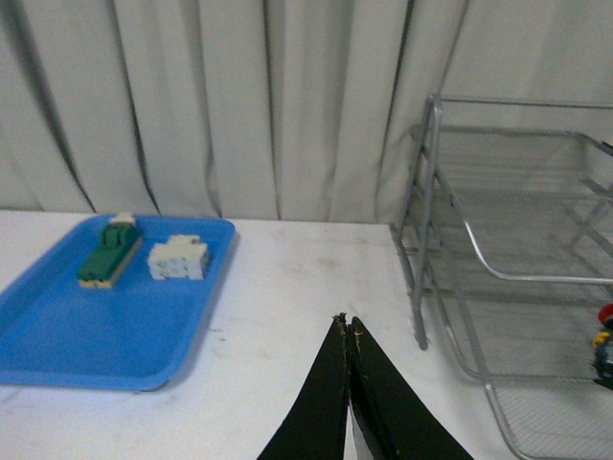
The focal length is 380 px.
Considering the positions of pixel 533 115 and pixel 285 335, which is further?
pixel 533 115

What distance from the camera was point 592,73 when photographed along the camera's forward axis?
525 mm

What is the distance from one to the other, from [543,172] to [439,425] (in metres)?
0.65

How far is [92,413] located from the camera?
0.38m

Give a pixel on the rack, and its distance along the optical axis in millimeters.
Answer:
(426, 241), 480 millimeters

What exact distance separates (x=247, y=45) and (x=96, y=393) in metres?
0.46

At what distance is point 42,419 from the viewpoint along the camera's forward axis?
1.233 feet

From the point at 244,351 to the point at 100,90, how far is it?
438 millimetres

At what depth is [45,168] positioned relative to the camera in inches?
25.17

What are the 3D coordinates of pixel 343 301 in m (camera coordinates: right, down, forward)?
(0.051, 0.091, 0.530)

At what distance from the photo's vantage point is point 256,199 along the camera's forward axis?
2.182 ft

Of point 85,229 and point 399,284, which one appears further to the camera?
point 85,229

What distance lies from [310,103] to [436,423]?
1.806ft

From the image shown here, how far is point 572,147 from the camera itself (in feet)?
1.89

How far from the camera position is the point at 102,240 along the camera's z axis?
578mm

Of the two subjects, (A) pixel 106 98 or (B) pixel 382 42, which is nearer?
(B) pixel 382 42

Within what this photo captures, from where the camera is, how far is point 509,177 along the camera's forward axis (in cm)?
60.6

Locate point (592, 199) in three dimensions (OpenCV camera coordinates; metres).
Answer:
(0.412, -0.051, 0.545)
